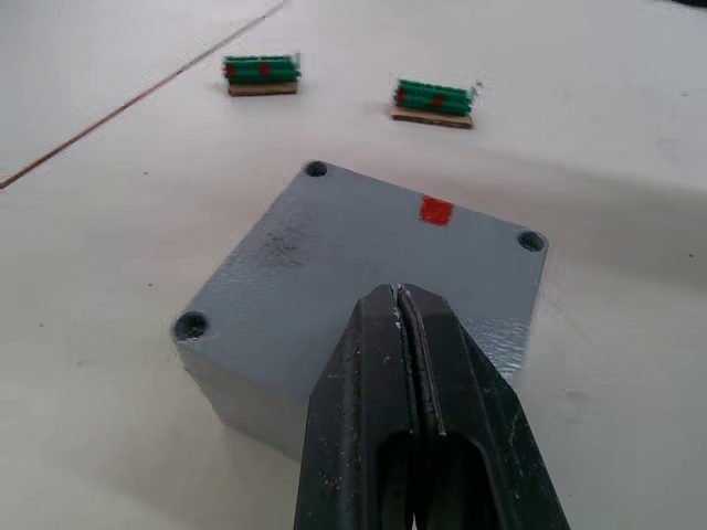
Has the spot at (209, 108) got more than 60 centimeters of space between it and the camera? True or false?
False.
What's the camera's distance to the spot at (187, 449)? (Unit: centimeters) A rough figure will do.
It's about 13 centimeters away.
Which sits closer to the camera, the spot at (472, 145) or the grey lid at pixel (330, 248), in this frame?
I'd say the grey lid at pixel (330, 248).
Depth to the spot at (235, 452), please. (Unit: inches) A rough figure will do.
That's 5 inches.
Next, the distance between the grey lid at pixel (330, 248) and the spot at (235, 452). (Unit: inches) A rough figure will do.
Around 3 inches, point to point.
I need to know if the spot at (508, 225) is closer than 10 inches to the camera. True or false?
True.
